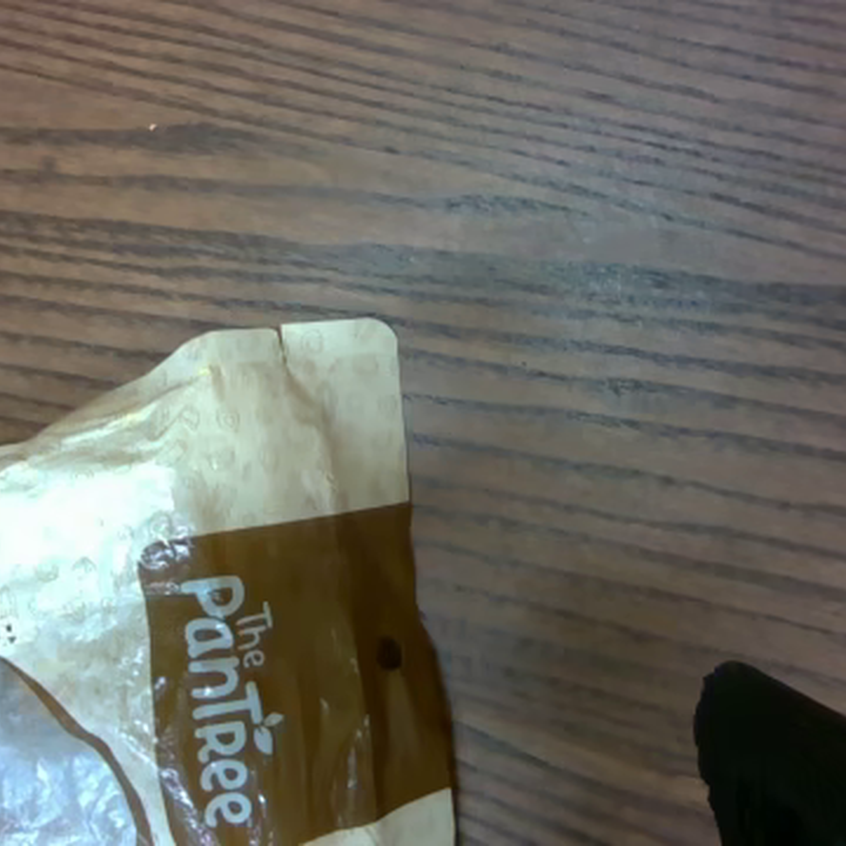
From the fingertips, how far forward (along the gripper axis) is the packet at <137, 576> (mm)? 59 millimeters from the fingertips.
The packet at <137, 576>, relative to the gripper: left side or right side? Hmm, left.
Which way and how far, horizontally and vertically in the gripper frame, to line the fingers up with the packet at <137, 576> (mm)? You'd move 41 millimeters left and 24 millimeters down.
